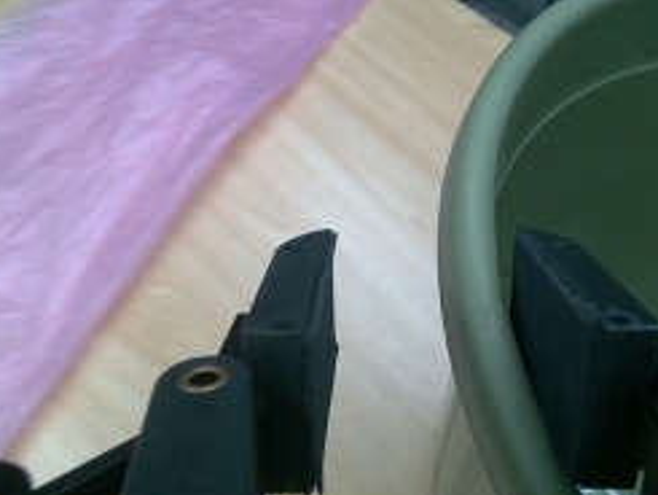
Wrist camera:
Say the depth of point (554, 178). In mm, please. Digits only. 182
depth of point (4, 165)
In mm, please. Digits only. 367
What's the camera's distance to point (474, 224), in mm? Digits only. 97
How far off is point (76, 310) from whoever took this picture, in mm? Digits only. 313
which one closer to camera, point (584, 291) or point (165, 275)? point (584, 291)
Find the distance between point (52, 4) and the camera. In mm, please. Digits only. 447
